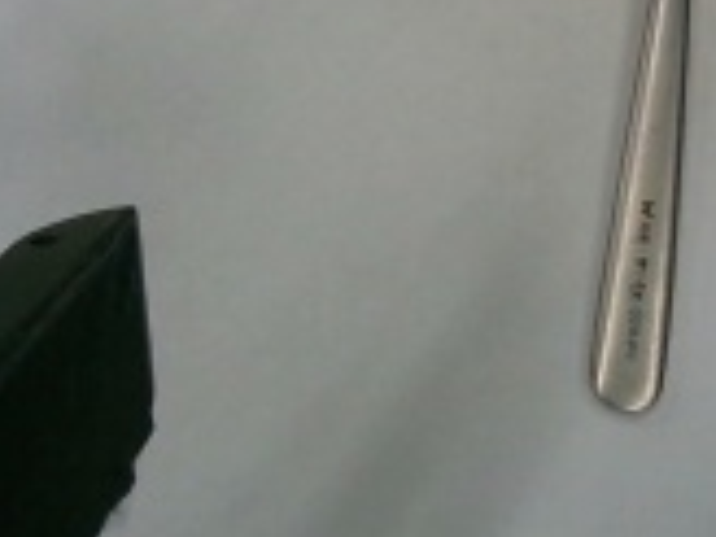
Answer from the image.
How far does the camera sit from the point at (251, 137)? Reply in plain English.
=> The depth of the point at (251, 137) is 18.5 cm.
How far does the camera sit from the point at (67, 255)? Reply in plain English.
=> The depth of the point at (67, 255) is 8.9 cm.
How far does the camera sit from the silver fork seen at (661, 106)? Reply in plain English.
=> The depth of the silver fork seen at (661, 106) is 17.9 cm.
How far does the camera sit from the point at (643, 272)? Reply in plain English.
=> The depth of the point at (643, 272) is 17.3 cm.
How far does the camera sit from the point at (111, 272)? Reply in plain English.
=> The depth of the point at (111, 272) is 9.1 cm.
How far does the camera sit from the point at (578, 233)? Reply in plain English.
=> The depth of the point at (578, 233) is 17.5 cm.
